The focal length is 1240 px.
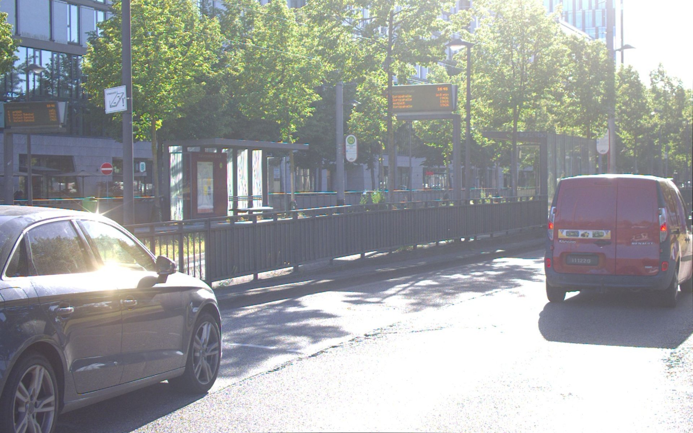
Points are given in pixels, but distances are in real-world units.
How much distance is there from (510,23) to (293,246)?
1662 centimetres

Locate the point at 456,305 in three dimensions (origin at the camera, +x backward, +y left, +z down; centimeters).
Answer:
(-1671, -151, 125)

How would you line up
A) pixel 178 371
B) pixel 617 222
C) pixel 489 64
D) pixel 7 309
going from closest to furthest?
pixel 7 309, pixel 178 371, pixel 617 222, pixel 489 64

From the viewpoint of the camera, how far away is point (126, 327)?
7.78 m

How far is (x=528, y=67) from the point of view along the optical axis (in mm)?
34304

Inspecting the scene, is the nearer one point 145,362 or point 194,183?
point 145,362

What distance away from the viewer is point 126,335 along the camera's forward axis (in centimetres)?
775

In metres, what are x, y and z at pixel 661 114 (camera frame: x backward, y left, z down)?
(-60.45, -15.50, -4.72)

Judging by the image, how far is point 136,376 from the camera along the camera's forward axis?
7.95 meters

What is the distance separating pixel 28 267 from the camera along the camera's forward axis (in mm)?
7094

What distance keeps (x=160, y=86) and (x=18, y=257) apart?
101 ft

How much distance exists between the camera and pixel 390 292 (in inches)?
727

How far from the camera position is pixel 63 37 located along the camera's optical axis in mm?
74930

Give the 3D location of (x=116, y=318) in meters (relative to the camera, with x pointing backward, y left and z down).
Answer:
(-7.64, 1.41, 0.65)

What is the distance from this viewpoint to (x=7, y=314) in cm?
648

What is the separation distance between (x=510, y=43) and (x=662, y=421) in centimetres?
2525

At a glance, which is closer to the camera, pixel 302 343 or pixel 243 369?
pixel 243 369

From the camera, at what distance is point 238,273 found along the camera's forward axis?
56.2 feet

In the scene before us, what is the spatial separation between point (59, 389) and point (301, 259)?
1228 centimetres

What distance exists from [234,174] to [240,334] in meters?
30.2

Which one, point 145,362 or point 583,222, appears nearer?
point 145,362

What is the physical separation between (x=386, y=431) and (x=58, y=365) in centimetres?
220

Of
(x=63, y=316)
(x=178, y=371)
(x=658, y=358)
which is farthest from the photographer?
(x=658, y=358)
